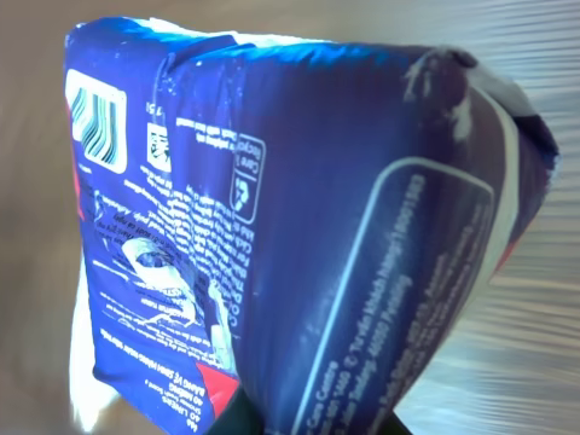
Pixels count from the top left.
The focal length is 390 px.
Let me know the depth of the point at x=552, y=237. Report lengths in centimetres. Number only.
24.5
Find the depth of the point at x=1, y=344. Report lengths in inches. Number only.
18.7
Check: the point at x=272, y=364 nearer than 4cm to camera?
nope
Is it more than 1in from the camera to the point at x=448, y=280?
yep
